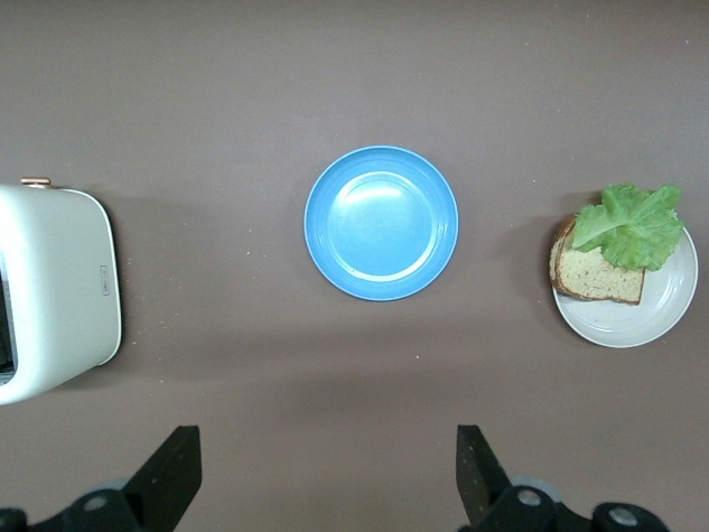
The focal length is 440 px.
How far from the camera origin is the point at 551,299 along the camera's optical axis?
59.7cm

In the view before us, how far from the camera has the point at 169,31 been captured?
0.555 m

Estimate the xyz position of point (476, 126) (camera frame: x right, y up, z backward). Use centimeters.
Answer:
(16.2, 18.6, -57.5)

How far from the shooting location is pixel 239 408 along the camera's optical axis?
0.600m

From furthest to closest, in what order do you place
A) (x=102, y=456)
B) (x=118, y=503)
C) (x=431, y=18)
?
(x=102, y=456)
(x=431, y=18)
(x=118, y=503)

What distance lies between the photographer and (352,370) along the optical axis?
0.599 metres

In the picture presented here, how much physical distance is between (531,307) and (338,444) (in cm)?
33.0

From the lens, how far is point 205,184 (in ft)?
1.880

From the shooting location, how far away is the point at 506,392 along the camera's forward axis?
60.6 cm

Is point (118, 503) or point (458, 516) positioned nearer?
point (118, 503)

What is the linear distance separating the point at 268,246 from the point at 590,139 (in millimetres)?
457

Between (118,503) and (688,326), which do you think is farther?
(688,326)

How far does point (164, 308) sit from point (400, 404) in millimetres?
350

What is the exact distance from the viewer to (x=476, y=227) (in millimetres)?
587

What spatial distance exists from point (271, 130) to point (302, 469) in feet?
1.539

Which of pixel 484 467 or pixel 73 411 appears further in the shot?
pixel 73 411

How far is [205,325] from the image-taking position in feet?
1.933

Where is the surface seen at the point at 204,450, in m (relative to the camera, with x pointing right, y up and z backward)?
(-0.211, -0.260, -0.605)

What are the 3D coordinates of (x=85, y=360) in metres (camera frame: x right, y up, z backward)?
(-0.314, -0.110, -0.503)

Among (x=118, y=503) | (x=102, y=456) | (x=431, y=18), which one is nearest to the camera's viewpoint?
(x=118, y=503)

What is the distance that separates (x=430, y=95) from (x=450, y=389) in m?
0.399

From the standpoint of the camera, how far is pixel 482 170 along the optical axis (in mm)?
580

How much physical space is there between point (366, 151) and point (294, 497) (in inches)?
19.34
